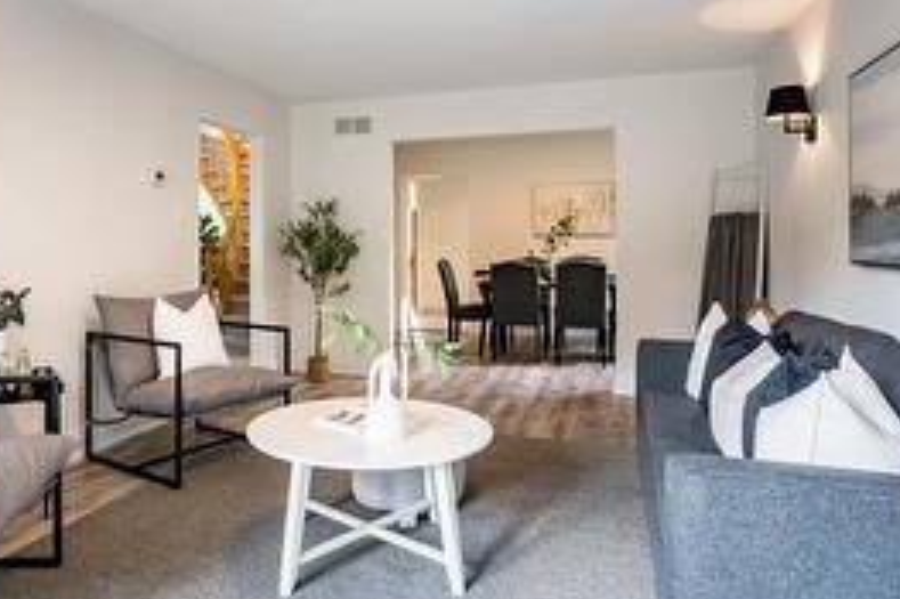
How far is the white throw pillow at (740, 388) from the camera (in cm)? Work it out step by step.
Endpoints: (766, 340), (722, 455)
True span: about 37.7 cm
Span in pixels = sqrt((766 - 722)^2 + (455 - 340)^2) = 123 px
Focal length: about 680 px
Distance from the camera = focal length * true span / span in pixels = 680 * 37.7 / 123 = 208.4 cm
